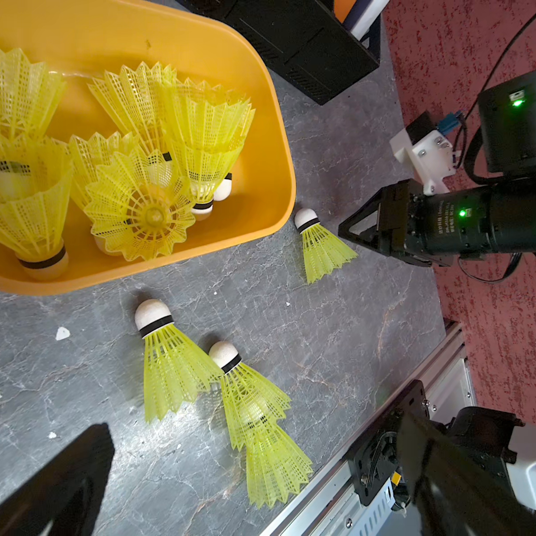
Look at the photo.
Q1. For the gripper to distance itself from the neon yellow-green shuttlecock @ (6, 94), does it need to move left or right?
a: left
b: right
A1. b: right

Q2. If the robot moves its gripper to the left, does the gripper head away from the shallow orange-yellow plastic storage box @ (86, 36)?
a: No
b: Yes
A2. a: No

